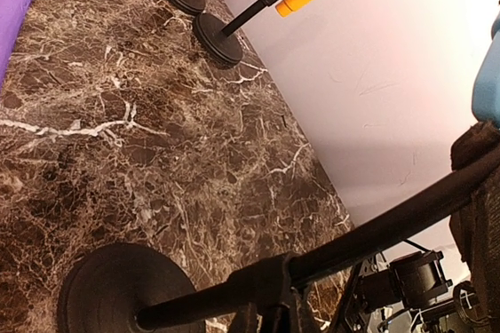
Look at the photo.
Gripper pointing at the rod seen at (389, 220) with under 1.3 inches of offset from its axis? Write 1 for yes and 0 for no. 0
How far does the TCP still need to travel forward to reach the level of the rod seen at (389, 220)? 1.3 centimeters
